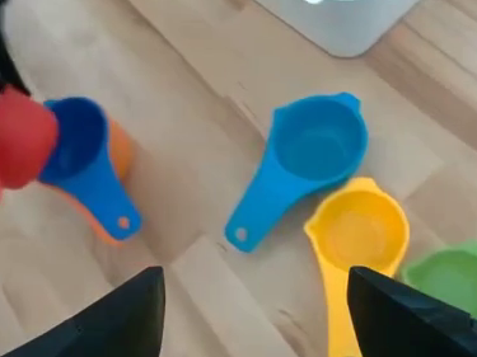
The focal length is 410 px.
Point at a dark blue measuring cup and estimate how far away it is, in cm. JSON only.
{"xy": [78, 172], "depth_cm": 33.9}
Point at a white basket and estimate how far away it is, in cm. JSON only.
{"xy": [341, 12], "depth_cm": 31.0}
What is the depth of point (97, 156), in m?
0.34
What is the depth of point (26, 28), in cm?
48.7
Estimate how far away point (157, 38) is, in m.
0.43
